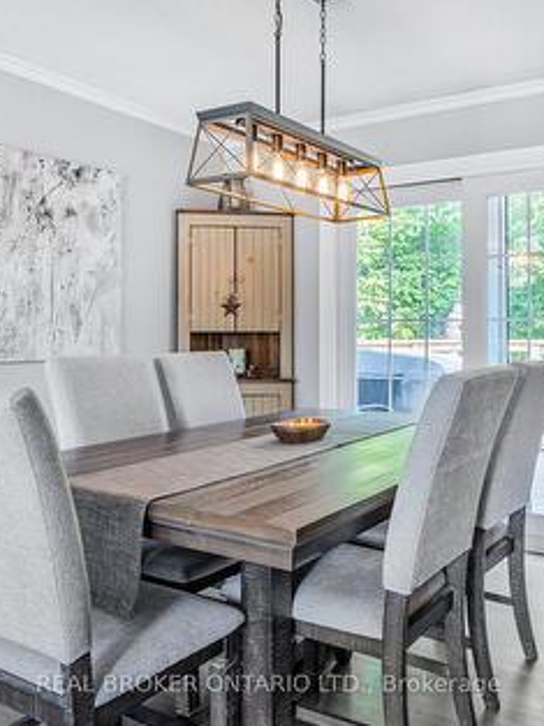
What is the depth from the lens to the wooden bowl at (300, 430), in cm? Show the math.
Opposite edges: (271, 429), (330, 427)
Actual size parallel to the image plane ≈ 20.3 cm
Size in the image = √((330 - 271)² + (429 - 427)²) = 59 px
Focal length ≈ 720 px
Depth = focal length × actual size / size in the image = 720 × 20.3 / 59 = 247.7 cm
